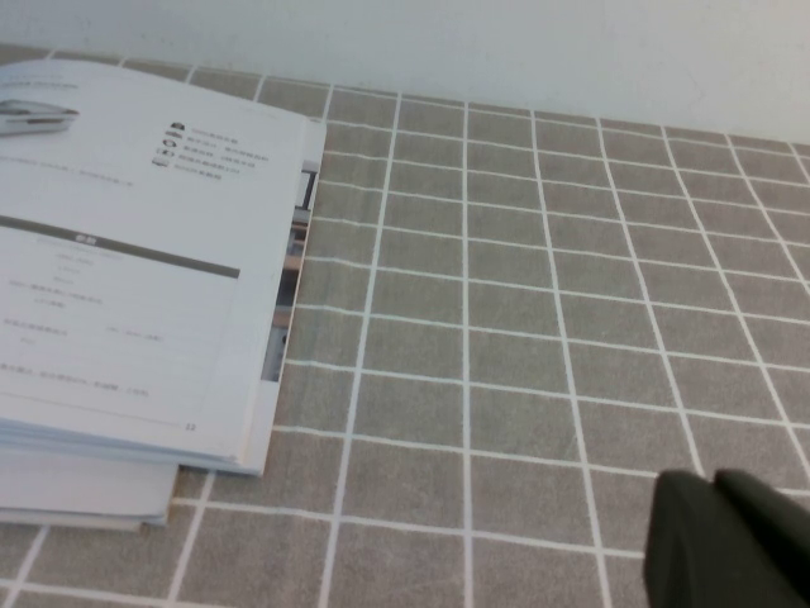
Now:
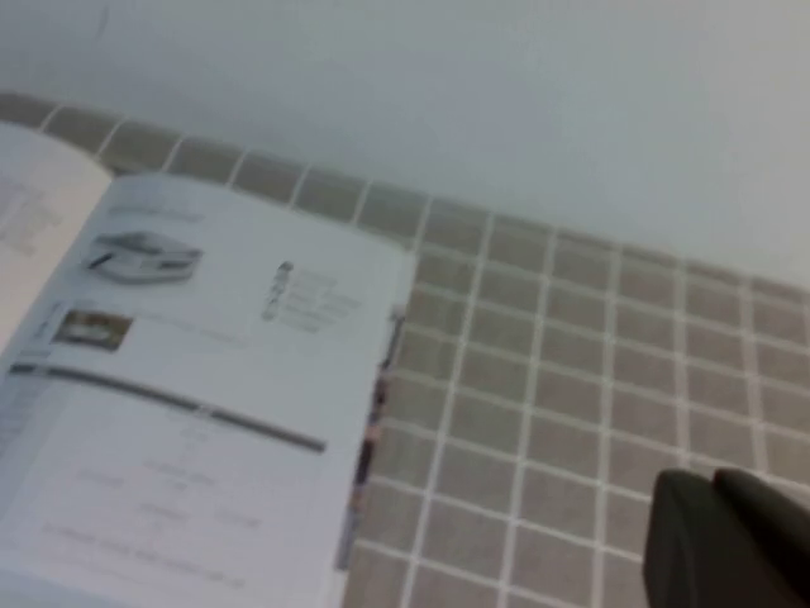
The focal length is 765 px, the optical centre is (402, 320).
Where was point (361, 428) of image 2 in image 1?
[281, 259]
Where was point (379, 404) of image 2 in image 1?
[298, 240]
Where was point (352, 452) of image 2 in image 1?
[272, 279]
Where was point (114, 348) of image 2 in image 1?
out of view
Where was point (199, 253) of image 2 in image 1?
[73, 113]
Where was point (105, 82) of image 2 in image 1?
out of view
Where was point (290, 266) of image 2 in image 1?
[181, 126]
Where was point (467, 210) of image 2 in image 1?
[374, 93]
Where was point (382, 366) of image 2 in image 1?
[299, 208]
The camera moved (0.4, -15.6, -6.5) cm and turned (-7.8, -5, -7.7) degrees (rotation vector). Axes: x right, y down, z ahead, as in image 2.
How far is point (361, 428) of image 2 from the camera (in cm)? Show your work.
In image 1: (281, 259)
Lens distortion: small
Without the rotation = (281, 259) rotated by (7.8, 5, 7.7) degrees = (363, 142)
Shift in y = 142 - 428 = -286 px
Pixels from centre = 142 - 320 = -178 px
Depth = (focal length * move down - pixels from centre * move ahead) / shift = (765 * (-15.6) - (-178) * (-6.5)) / (-286) = (-11934 - 1157) / (-286) = -13091 / (-286) = 45.8 cm
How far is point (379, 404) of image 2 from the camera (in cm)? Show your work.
In image 1: (298, 240)
Lens distortion: small
Without the rotation = (298, 240) rotated by (7.8, 5, 7.7) degrees = (382, 125)
Shift in y = 125 - 404 = -279 px
Pixels from centre = 125 - 320 = -195 px
Depth = (focal length * move down - pixels from centre * move ahead) / shift = (765 * (-15.6) - (-195) * (-6.5)) / (-279) = (-11934 - 1267.5) / (-279) = -13201.5 / (-279) = 47.3 cm
